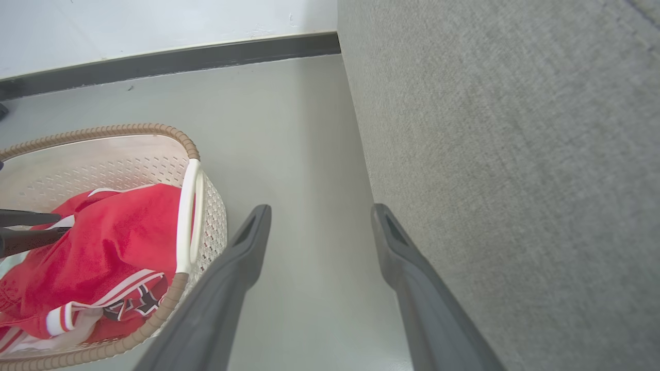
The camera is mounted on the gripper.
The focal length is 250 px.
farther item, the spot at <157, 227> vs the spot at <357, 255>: the spot at <357, 255>
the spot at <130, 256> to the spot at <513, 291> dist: 0.31 meters
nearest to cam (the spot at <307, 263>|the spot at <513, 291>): the spot at <513, 291>
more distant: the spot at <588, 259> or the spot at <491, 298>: the spot at <491, 298>
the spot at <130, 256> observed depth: 0.25 meters
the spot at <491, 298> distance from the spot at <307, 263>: 0.29 meters
